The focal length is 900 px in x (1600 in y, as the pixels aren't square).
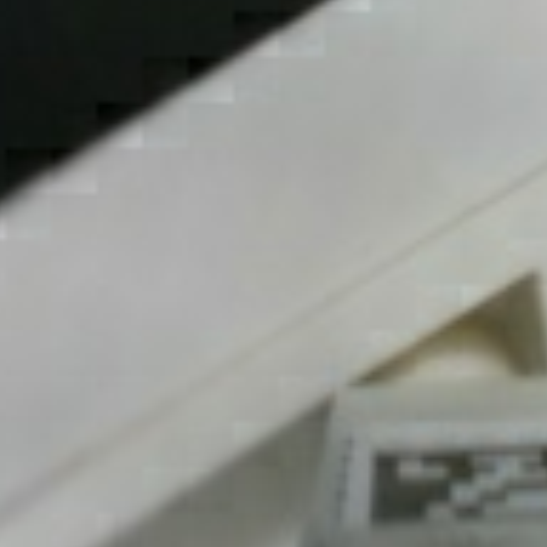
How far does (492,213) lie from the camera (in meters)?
0.116

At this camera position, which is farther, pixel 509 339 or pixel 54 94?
pixel 54 94

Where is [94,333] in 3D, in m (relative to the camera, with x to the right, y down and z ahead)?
(-0.023, 0.005, 0.126)

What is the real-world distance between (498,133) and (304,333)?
0.030 metres

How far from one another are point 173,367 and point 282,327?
0.015m

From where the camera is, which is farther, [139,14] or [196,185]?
[139,14]

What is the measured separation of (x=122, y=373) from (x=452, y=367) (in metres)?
0.045

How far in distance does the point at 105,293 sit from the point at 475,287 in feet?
0.161

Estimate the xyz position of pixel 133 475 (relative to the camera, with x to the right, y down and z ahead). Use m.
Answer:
(-0.018, 0.015, 0.126)

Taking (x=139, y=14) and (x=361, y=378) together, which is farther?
(x=139, y=14)

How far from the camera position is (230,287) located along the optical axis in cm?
12.2

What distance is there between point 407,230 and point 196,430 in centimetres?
3.2

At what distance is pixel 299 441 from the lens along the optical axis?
0.149 m

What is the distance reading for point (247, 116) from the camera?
12.0cm

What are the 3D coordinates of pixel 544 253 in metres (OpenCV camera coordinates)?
(0.035, -0.002, 0.115)

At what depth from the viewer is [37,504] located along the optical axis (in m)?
0.128

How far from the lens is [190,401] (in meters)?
0.124

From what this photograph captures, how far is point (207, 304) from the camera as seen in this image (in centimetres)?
12.3

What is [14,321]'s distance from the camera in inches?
5.02

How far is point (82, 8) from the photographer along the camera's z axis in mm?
152
